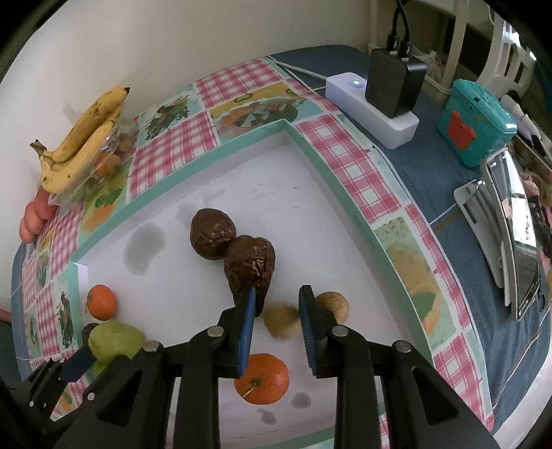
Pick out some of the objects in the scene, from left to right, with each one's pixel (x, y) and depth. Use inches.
green pear: [110, 339]; 4.3 in
dark brown wrinkled fruit: [212, 231]; 5.5 in
dark brown wrinkled fruit: [249, 261]; 5.0 in
white tray: [268, 188]; 6.9 in
brown potato: [282, 322]; 5.1 in
brown potato: [334, 302]; 4.7 in
white power strip: [346, 91]; 7.2 in

